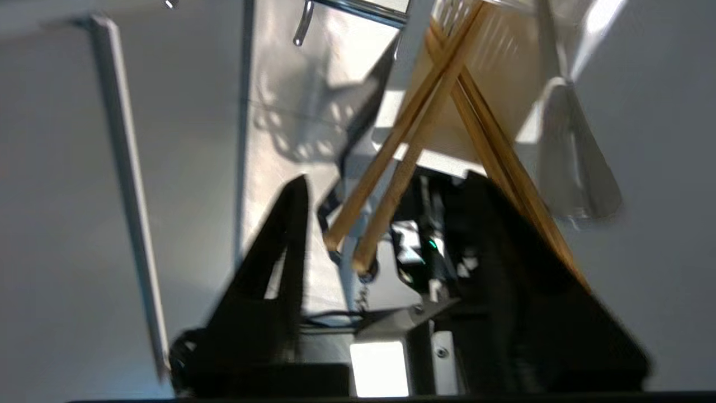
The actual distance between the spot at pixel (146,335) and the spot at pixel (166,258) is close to 0.112 m.
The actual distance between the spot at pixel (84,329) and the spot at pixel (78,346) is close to 0.018 m.
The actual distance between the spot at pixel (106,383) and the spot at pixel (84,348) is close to 0.078 m.
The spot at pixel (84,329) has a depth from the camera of 0.403 m.
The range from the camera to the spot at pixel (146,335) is 0.519 m.
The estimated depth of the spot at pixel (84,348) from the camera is 0.408 m.
